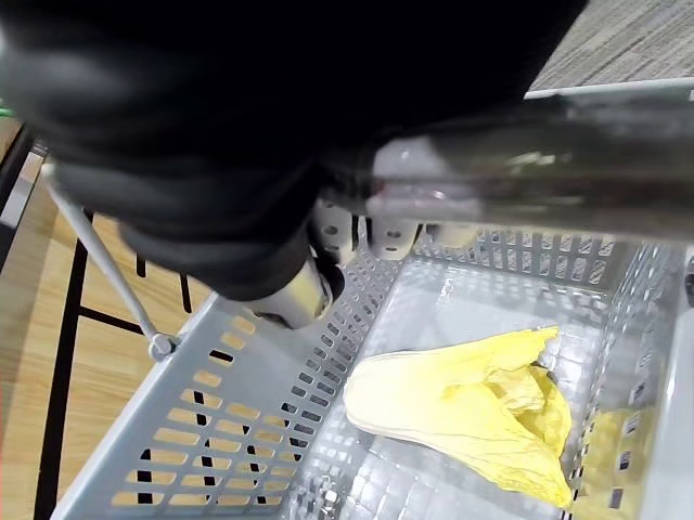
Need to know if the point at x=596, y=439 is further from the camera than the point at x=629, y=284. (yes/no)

no

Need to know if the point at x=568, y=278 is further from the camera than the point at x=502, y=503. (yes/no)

yes

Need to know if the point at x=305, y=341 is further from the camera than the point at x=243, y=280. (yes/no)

yes

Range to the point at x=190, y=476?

22.7 cm

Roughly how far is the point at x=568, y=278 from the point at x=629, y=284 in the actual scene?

5.7 cm

